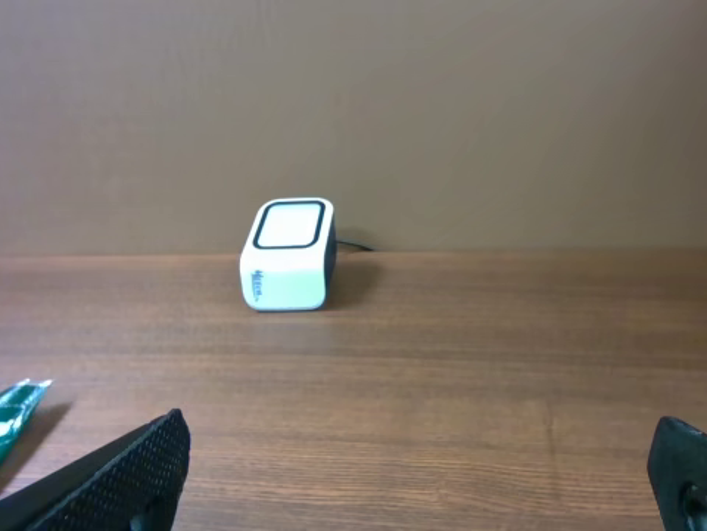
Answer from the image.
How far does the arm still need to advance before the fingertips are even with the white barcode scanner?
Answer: about 38.0 centimeters
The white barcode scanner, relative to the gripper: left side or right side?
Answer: left
